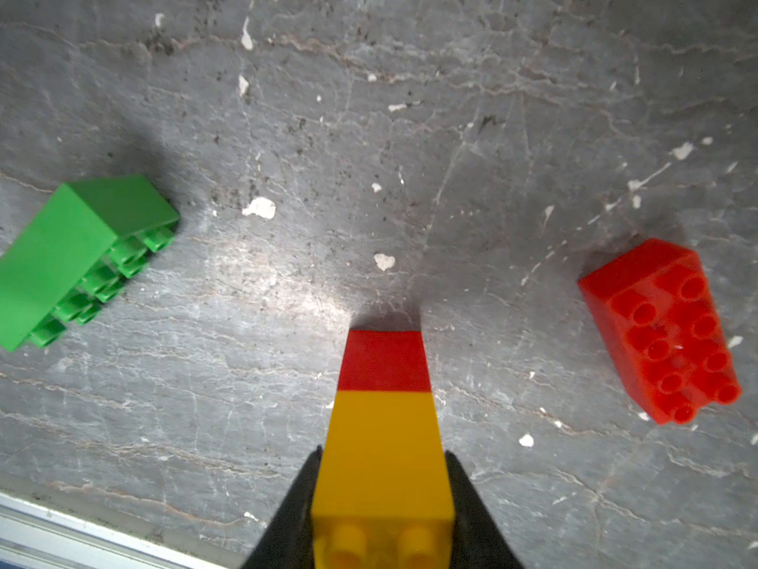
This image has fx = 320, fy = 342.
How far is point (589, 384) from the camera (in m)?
0.142
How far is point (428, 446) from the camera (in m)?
0.085
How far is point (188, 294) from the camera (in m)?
0.128
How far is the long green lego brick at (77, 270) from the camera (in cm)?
9.4
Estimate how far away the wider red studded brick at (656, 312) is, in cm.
11.4
